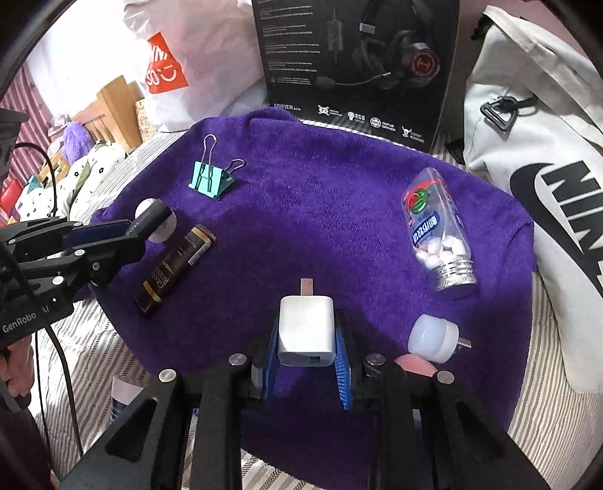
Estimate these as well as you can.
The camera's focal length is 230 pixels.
Hey, how wide's the white charger plug seen at 306,319 in cm?

2.5 cm.

How far is the purple towel seen at 312,206 located from the blue-labelled white bottle seen at 434,223 in cm?

8.8 cm.

Need the farther of the purple towel seen at 312,206 and the white charger plug seen at 306,319 from the camera.

The purple towel.

